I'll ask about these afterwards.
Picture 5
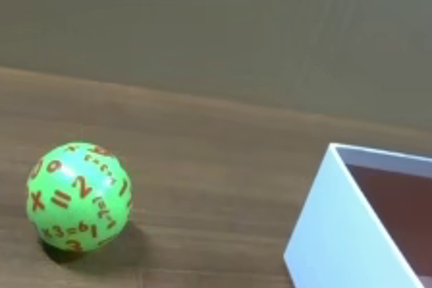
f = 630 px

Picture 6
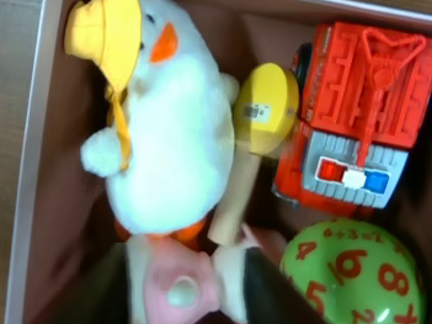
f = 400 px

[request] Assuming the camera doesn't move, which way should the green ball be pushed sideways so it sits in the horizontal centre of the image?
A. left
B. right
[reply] A
